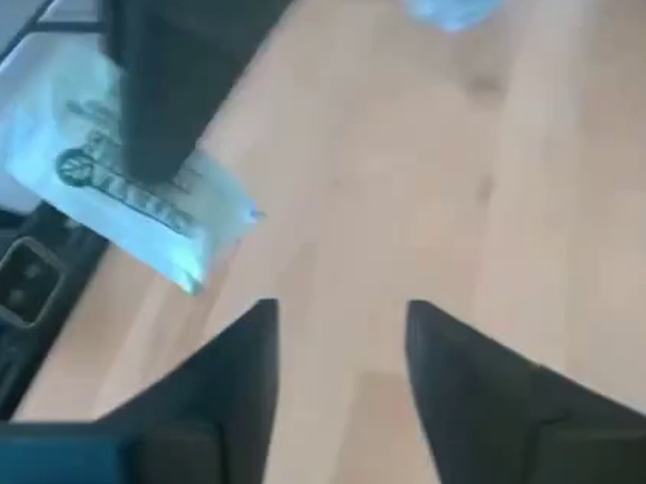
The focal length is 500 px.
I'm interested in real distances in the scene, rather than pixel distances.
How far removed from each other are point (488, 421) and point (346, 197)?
25.4cm

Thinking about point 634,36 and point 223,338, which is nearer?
point 223,338

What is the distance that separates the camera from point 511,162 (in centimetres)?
31.4

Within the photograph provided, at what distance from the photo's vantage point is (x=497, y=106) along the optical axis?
0.339 m

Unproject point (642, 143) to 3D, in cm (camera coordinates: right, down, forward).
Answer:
(18.7, -5.8, 30.5)

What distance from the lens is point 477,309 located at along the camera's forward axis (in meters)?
0.267

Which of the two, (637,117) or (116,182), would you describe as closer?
(116,182)

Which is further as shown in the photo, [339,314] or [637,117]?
[637,117]

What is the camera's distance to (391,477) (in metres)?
0.230

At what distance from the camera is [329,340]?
27.1 cm

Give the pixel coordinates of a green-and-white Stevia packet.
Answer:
[116,185]

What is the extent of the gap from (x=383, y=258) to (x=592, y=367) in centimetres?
11.6

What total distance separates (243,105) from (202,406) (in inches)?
13.76

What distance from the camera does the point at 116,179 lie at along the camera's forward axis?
0.114 m

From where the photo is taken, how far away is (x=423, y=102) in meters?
0.352

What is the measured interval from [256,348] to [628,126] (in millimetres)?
316

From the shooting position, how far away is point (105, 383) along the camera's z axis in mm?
278

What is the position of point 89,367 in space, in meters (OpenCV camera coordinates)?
(-0.138, 0.074, 0.285)
